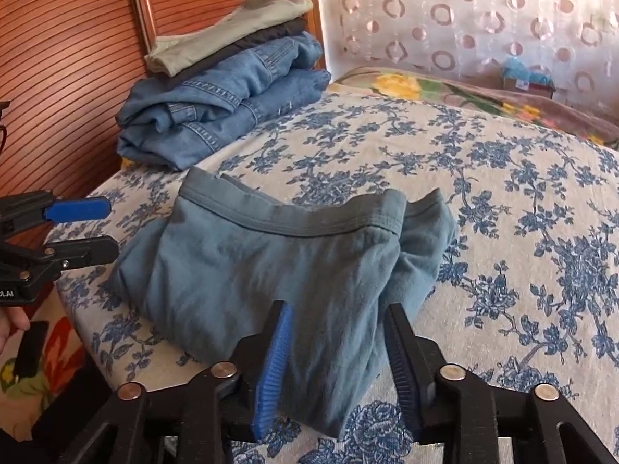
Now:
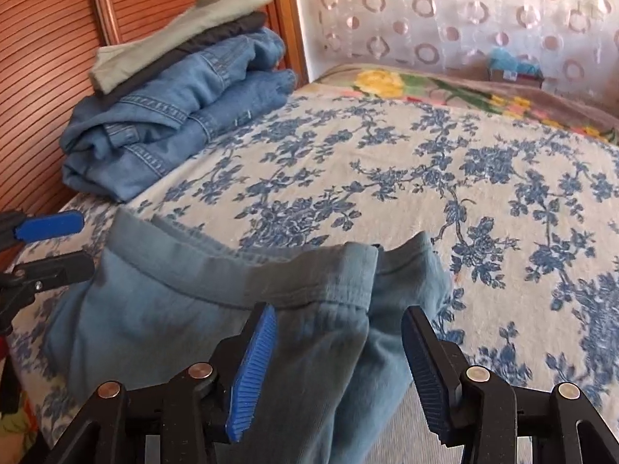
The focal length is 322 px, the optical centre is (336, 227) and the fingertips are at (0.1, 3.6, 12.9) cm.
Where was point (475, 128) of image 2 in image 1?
[482, 126]
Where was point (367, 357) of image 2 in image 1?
[399, 267]
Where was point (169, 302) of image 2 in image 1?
[242, 235]
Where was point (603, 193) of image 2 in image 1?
[586, 181]
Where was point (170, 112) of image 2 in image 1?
[228, 97]
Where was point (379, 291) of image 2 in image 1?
[406, 227]
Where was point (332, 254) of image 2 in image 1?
[375, 196]
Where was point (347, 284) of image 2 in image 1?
[386, 215]
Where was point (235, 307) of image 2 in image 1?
[299, 237]
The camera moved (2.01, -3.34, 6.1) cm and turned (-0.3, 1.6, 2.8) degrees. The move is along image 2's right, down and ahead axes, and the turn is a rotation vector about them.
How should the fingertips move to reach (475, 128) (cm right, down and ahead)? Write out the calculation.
Match in image 1: (482, 126)
Lens distortion: too large to triangulate
Estimated depth ≈ 30.3 cm
Right of the camera ≈ 14.6 cm
Down from the camera ≈ -10.3 cm
From the fingertips = (right, down, depth) - fingertips = (14.6, -10.3, 30.3) - (0.1, 3.6, 12.9) = (14.5, -13.9, 17.4) cm
Would closing now pinch that exact spot? no
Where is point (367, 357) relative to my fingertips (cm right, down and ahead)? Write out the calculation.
Match in image 1: (399, 267)
Lens distortion: too large to triangulate
Estimated depth ≈ 12.4 cm
Right of the camera ≈ 1.3 cm
Down from the camera ≈ 5.3 cm
From the fingertips = (right, down, depth) - fingertips = (1.3, 5.3, 12.4) - (0.1, 3.6, 12.9) = (1.2, 1.7, -0.5) cm
Would closing now pinch that exact spot? maybe
